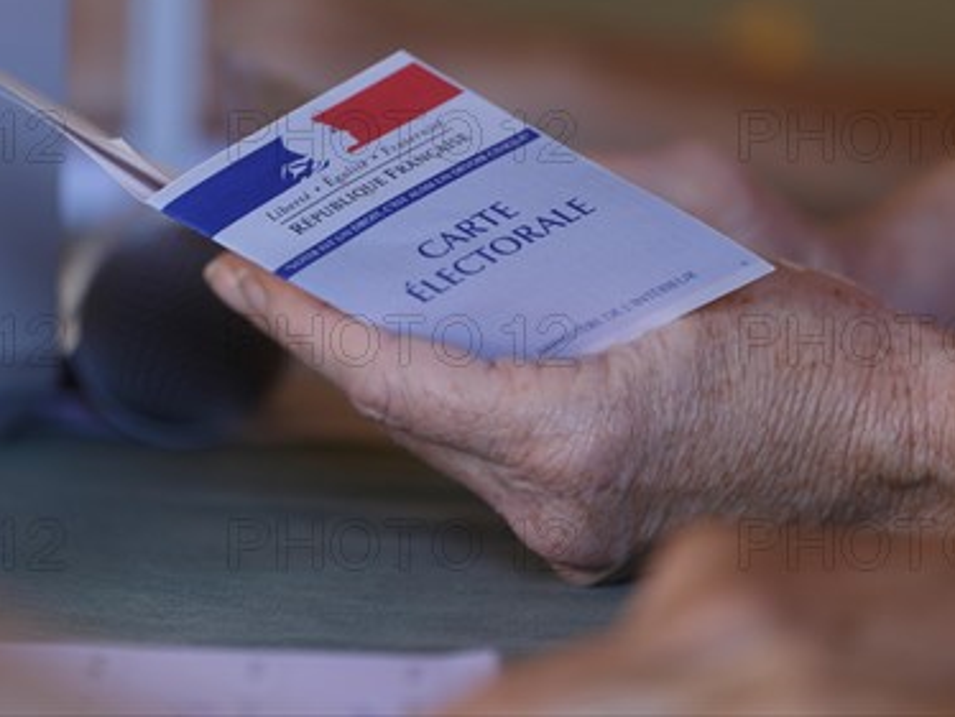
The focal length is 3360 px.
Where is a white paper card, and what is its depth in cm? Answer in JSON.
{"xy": [455, 223], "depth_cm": 67.8}
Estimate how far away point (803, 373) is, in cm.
71.5
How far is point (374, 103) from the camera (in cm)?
70.1
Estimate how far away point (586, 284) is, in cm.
68.9
